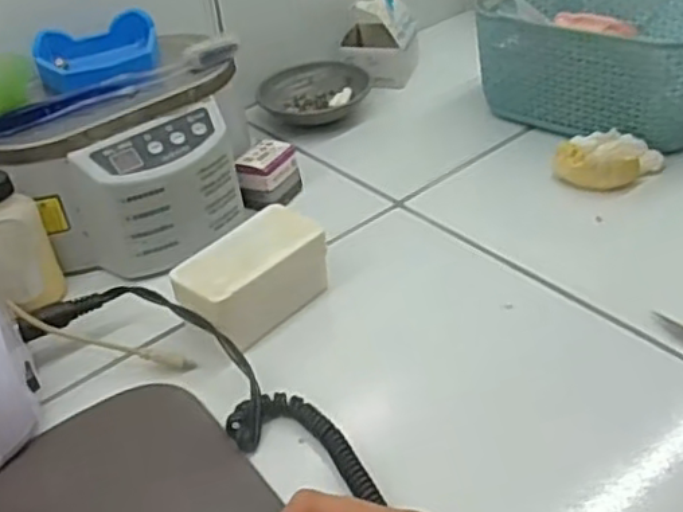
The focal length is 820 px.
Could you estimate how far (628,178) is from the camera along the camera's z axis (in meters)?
0.52

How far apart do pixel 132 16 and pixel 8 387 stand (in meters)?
0.27

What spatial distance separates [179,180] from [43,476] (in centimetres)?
18.1

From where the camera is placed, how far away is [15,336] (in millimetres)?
415

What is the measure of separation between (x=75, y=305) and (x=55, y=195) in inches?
2.98

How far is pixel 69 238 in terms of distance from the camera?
49.2 centimetres

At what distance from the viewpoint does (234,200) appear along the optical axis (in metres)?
0.52

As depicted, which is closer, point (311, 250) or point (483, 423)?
point (311, 250)

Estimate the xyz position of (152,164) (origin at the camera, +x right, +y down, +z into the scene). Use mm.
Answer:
(-110, -53, 469)

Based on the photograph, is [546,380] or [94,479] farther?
[546,380]

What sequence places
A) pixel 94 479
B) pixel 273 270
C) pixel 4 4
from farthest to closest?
pixel 4 4
pixel 273 270
pixel 94 479

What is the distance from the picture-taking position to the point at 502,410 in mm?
815

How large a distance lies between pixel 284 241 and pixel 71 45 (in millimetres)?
218

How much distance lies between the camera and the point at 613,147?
1.771 ft

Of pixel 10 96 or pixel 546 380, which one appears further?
pixel 546 380

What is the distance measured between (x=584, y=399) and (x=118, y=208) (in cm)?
50.1

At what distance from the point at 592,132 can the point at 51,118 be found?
0.35 metres

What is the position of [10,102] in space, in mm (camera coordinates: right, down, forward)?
(-202, -93, 483)

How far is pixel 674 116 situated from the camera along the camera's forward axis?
530 mm

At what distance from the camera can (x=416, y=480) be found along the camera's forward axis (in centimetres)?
82.8

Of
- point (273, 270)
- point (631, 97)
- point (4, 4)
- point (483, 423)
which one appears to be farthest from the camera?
point (483, 423)

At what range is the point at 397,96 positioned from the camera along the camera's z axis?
72.8 cm

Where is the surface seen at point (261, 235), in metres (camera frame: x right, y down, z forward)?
(-0.044, -0.011, 0.446)
